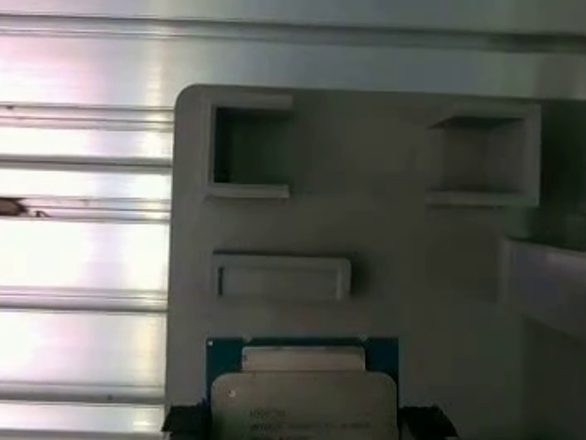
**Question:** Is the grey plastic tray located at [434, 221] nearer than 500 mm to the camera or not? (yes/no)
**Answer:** yes

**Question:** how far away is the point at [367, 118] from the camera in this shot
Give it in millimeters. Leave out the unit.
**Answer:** 281

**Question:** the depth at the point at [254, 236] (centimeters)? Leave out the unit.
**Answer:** 28.0

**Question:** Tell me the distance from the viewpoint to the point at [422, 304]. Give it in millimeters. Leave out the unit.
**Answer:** 286

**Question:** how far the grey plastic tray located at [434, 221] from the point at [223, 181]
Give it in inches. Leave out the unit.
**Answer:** 3.6

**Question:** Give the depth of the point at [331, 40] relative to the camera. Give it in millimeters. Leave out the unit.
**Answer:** 286

